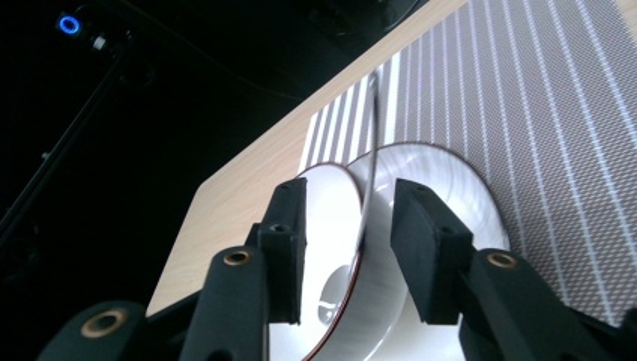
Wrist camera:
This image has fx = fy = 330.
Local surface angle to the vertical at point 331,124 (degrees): 90
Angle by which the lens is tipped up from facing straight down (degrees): 62
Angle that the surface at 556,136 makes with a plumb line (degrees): 89
